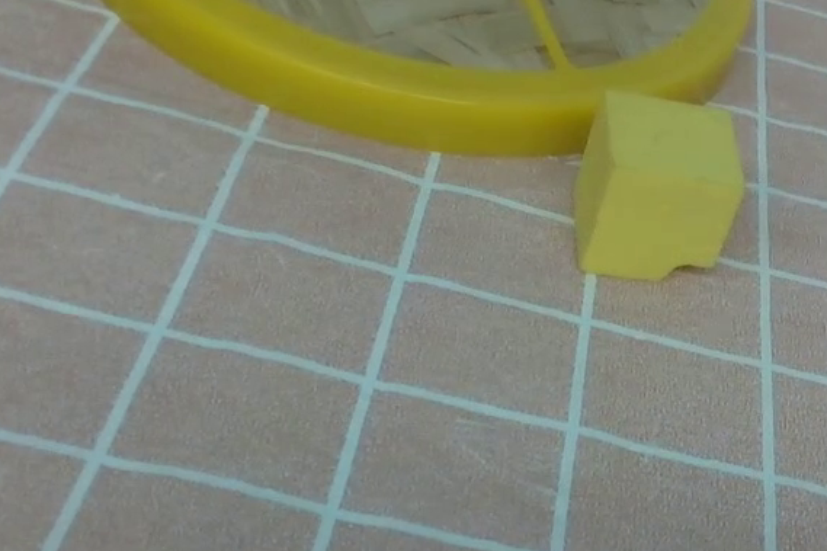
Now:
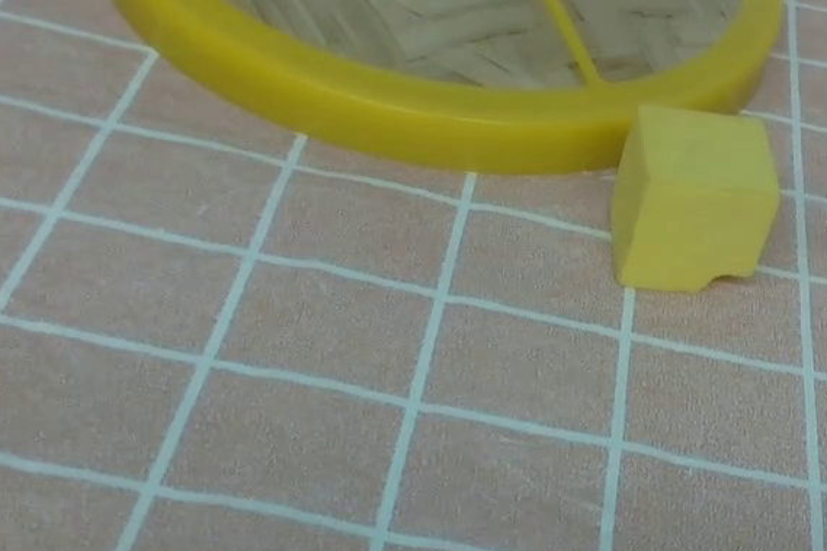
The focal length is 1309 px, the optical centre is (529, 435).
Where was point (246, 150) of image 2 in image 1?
[206, 119]
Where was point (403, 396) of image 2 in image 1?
[359, 373]
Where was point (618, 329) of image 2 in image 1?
[578, 314]
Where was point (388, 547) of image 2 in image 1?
[339, 524]
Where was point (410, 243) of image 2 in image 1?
[371, 220]
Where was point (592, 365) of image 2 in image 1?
[550, 350]
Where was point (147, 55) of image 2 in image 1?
[108, 19]
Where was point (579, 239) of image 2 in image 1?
[541, 223]
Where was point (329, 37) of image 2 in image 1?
[294, 8]
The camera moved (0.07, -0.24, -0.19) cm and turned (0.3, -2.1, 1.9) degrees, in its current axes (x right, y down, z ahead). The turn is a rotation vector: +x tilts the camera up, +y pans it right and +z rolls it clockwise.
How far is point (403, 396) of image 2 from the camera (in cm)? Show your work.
Match in image 1: (359, 373)
Lens distortion: small
Without the rotation = (359, 373) rotated by (-0.3, 2.1, -1.9) degrees = (406, 385)
Shift in y = 385 - 396 = -11 px
Pixels from centre = 385 - 435 = -50 px
Depth = (focal length × move down - pixels from centre × move ahead) / shift = (1309 × (-0.24) - (-50) × (-0.19)) / (-11) = (-314.16 - 9.5) / (-11) = -323.66 / (-11) = 29.4 cm
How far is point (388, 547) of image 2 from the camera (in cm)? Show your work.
Match in image 1: (339, 524)
Lens distortion: small
Without the rotation = (339, 524) rotated by (-0.3, 2.1, -1.9) degrees = (391, 536)
Shift in y = 536 - 547 = -11 px
Pixels from centre = 536 - 435 = 101 px
Depth = (focal length × move down - pixels from centre × move ahead) / shift = (1309 × (-0.24) - 101 × (-0.19)) / (-11) = (-314.16 - (-19.19)) / (-11) = -294.97 / (-11) = 26.8 cm
